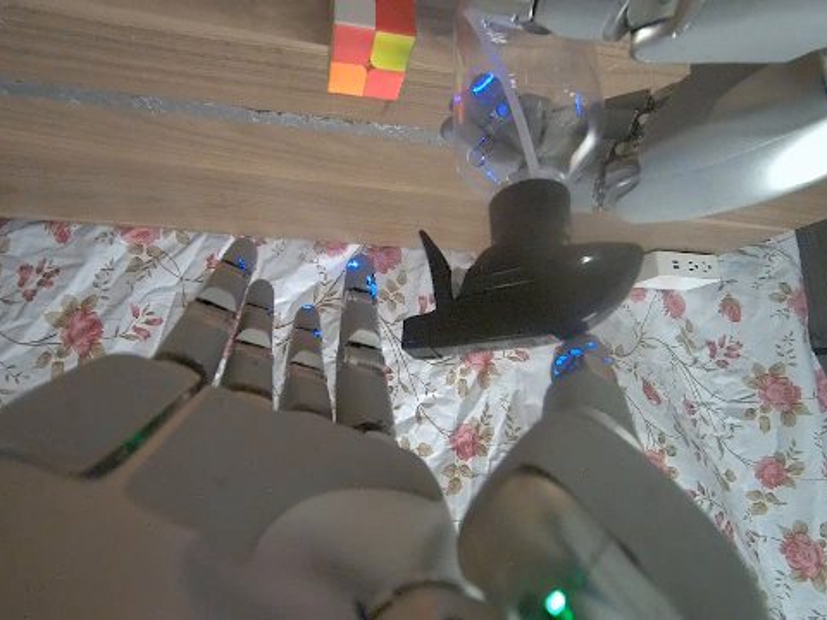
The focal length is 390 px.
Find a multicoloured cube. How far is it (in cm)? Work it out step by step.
Location: (386, 43)
Edge pixels: (334, 46), (411, 50)
Apparent size = √((411 - 334)² + (50 - 46)²) = 77 px
Physical size ≈ 4.7 cm
Distance = focal length · physical size / apparent size = 390 · 4.7 / 77 = 23.8 cm
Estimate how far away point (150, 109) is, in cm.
34.4
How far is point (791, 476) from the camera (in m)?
0.658
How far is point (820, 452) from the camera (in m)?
0.654
